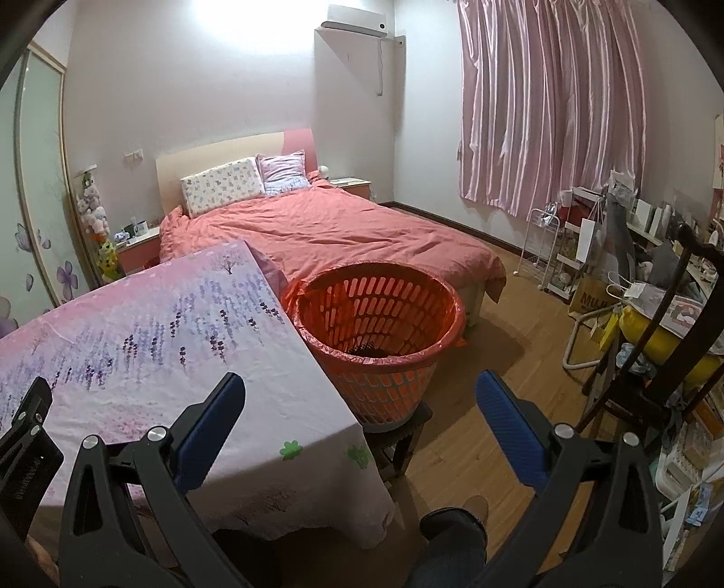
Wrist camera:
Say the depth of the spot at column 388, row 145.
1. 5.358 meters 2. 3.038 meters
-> 2
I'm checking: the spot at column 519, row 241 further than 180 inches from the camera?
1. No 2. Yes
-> 1
